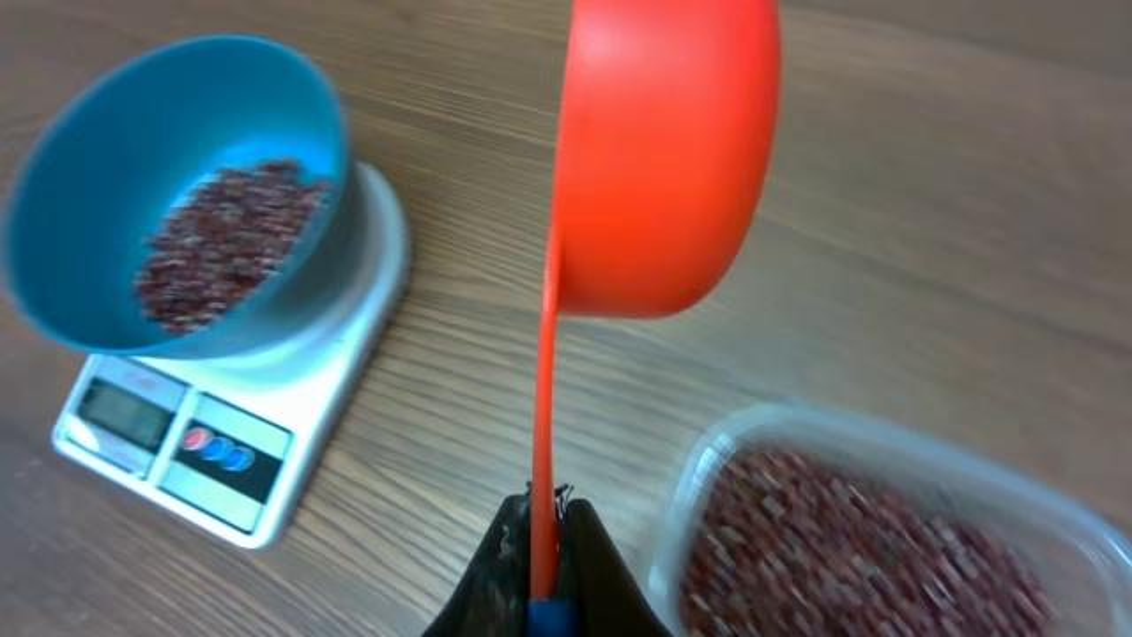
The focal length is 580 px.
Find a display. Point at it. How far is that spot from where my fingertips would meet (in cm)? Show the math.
Where the fingertips would meet: pixel (560, 527), depth: about 9.5 cm
Display: pixel (115, 409), depth: about 32.2 cm
Ahead = object depth - fingertip depth = 32.2 - 9.5 = 22.7 cm
Right of the fingertips: about -25.2 cm
Down from the fingertips: about 1.8 cm
Total distance = sqrt(ahead^2 + right^2 + down^2) = sqrt(22.7^2 + (-25.2)^2 + 1.8^2) = 34.0 cm
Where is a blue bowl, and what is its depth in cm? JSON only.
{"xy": [221, 99], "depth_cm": 31.3}
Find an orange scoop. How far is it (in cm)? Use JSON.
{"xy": [669, 91], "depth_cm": 6.7}
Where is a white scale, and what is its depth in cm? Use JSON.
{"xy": [202, 432], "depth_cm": 30.8}
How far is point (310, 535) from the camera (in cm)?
30.0
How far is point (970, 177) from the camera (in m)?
0.318
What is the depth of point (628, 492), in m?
0.285
